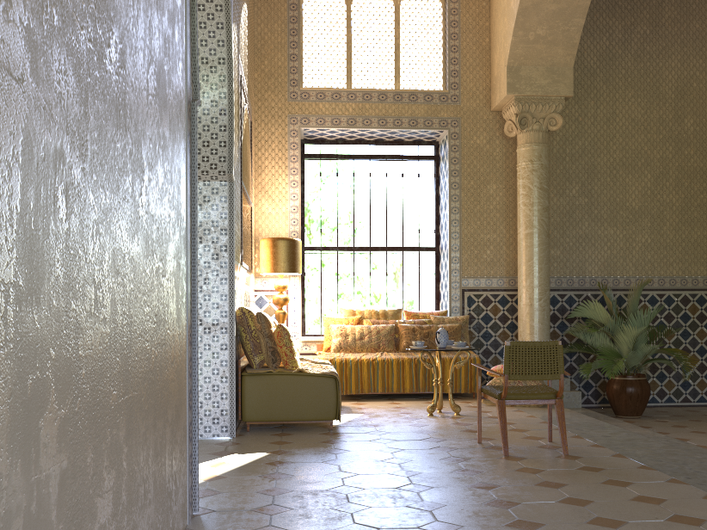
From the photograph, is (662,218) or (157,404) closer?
(157,404)

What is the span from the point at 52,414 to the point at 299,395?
721 cm

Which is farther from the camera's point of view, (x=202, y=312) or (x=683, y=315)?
(x=683, y=315)

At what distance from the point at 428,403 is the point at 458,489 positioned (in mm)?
6023

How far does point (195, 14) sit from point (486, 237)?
9548 millimetres

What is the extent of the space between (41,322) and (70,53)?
38.9 inches

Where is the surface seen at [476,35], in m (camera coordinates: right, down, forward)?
(2.36, -4.37, 14.81)

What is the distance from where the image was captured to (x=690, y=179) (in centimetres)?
1495

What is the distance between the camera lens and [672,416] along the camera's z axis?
1333 cm

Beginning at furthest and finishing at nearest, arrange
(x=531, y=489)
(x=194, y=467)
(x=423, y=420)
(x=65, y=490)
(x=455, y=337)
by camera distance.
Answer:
(x=455, y=337) → (x=423, y=420) → (x=531, y=489) → (x=194, y=467) → (x=65, y=490)

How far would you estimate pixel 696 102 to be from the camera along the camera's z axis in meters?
15.0

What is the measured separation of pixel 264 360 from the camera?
9854 millimetres

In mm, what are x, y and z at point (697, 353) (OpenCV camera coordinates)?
(6741, 1726, 14753)

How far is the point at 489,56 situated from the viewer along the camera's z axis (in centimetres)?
1481

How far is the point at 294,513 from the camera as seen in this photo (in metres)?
5.65

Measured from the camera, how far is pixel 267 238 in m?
13.2

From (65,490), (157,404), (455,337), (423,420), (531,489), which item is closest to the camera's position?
(65,490)

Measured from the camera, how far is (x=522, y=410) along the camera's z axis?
11460 mm

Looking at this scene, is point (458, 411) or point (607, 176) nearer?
point (458, 411)

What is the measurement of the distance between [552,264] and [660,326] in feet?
7.48

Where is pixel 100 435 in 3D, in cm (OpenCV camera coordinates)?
(-102, 69, 303)

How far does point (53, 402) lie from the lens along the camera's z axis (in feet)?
8.09

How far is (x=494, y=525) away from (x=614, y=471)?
2.32 m
